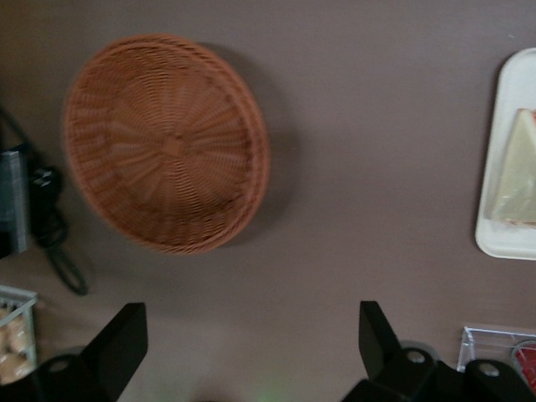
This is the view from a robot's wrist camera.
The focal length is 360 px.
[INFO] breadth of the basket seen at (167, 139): 28.5 centimeters
